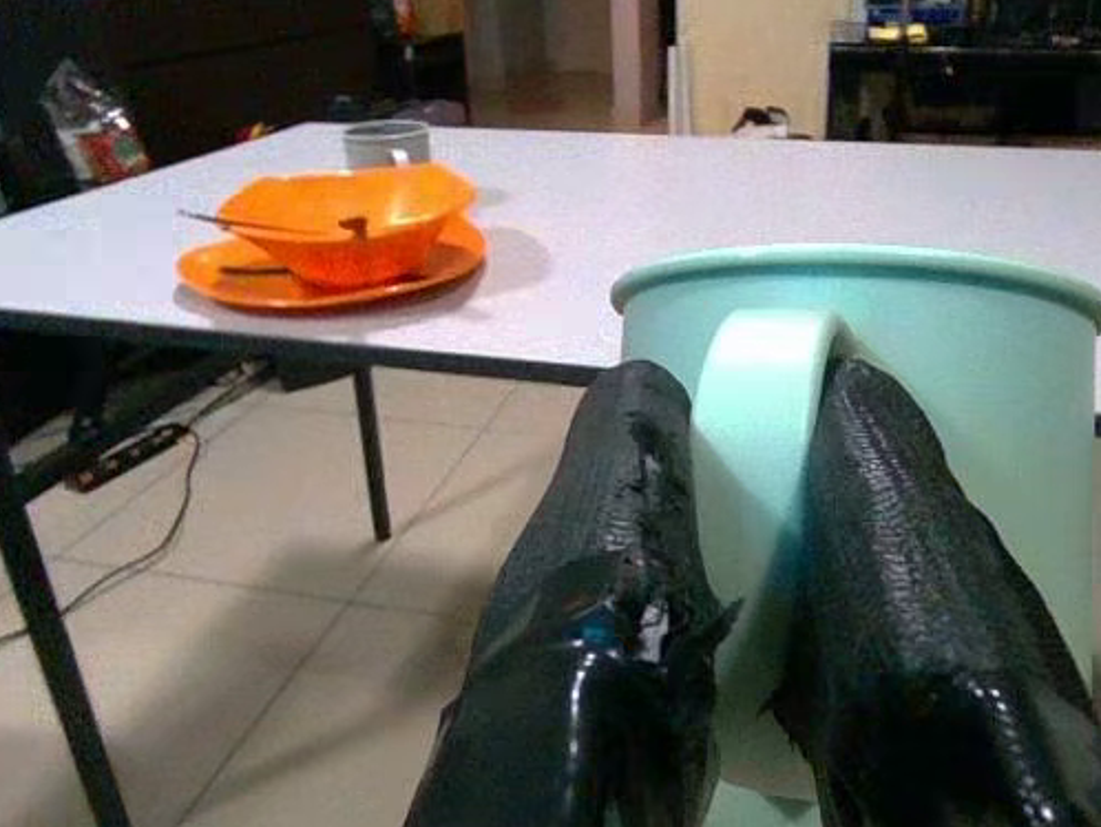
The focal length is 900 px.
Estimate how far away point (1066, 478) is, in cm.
11.5
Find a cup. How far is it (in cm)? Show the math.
Location: (385, 142)
Edges: (346, 147), (430, 138)
Size in pixels = sqrt((430 - 346)^2 + (147 - 138)^2) = 84 px
True size ≈ 7.2 cm
Depth = focal length * true size / size in pixels = 900 * 7.2 / 84 = 77.1 cm
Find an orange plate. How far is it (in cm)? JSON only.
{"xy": [458, 248], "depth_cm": 67.9}
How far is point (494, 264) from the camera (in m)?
0.676
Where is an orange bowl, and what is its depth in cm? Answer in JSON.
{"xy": [394, 248], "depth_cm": 60.6}
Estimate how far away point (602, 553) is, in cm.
6.3
